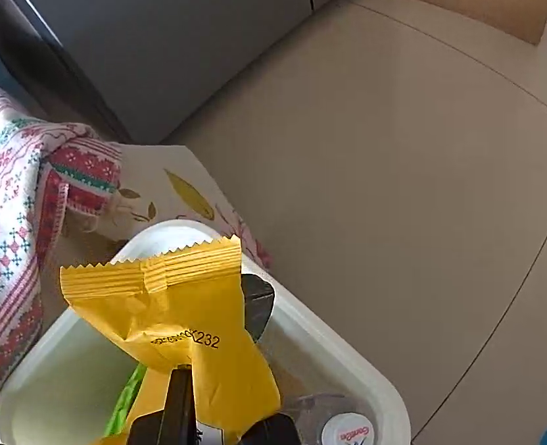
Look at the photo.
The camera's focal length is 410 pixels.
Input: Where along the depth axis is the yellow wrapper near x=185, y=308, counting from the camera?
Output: 3.6 in.
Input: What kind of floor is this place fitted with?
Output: The floor is covered in large beige tiles.
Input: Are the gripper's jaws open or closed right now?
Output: Closed on something
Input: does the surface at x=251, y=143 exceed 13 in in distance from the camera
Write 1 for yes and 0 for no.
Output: 1
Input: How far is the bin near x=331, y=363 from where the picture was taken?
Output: Roughly 8.9 in from the viewpoint.
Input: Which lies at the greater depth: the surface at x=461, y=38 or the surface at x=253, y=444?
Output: The surface at x=461, y=38 sits farther back.
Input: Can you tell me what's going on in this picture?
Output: A dark gripper holds a crumpled yellow wrapper over a white container that has a clear plastic item with a white cap inside, with a patterned cloth off to the left.
